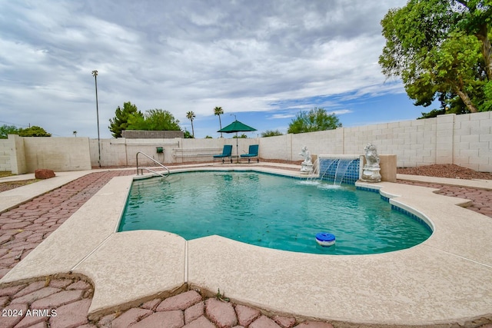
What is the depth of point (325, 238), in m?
2.42
